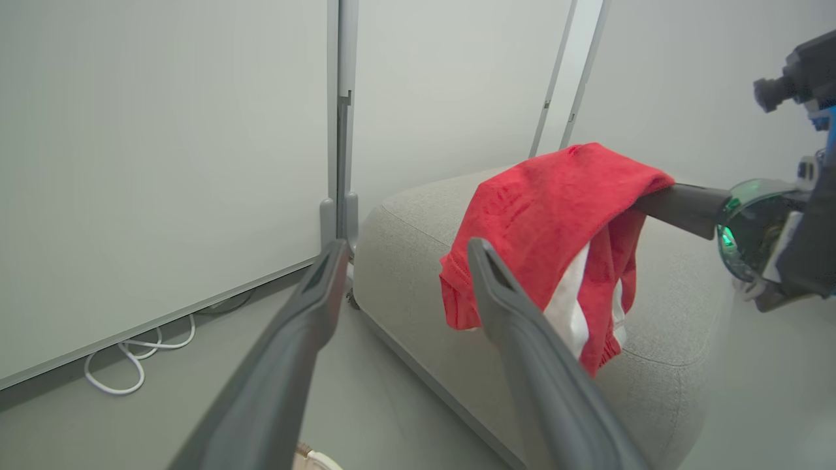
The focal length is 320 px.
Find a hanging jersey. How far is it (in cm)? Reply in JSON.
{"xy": [555, 209], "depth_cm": 17.8}
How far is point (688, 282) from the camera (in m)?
0.42
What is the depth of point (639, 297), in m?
0.37
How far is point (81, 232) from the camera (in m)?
0.48
